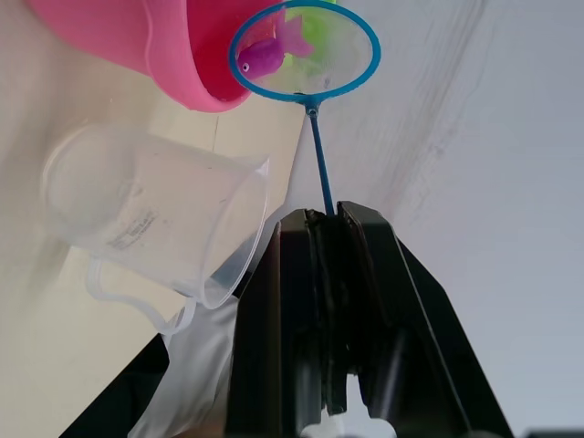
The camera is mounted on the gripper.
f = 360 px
Along the viewing direction, how far away is the surface at [452, 117]?
1: 211.7 centimetres
2: 121.1 centimetres
3: 39.6 centimetres
4: 69.2 centimetres
Answer: 4
Give me the range from the camera to the surface at [39, 350].
1: 25.3 centimetres
2: 17.4 centimetres
Answer: 1
distance from camera to the surface at [70, 141]?
1: 21.7 centimetres
2: 30.6 centimetres
3: 15.4 centimetres
Answer: 1
Is it the surface at [91, 99] or the surface at [181, 65] that's closer to the camera?
1: the surface at [181, 65]
2: the surface at [91, 99]
Answer: 1
From this vantage point, how far off is the surface at [15, 19]?
1: 3.5 centimetres
2: 7.7 centimetres
3: 16.9 centimetres
Answer: 3
What's the depth of the surface at [33, 334] in this frame?
1: 15.3 centimetres
2: 24.2 centimetres
3: 9.6 centimetres
4: 6.1 centimetres
Answer: 2
distance the surface at [91, 99] and the surface at [70, 141]
1: 3.0 centimetres
2: 4.4 centimetres
3: 6.7 centimetres
4: 10.0 centimetres
Answer: 1
